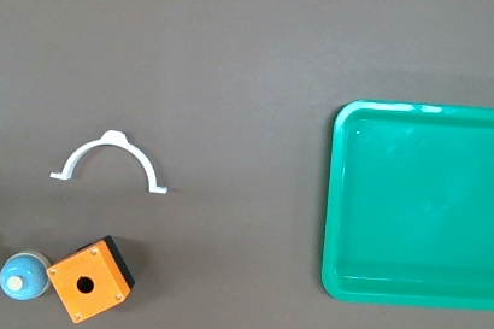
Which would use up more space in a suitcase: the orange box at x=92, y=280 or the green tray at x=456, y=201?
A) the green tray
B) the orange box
A
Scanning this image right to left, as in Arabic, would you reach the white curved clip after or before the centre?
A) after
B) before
A
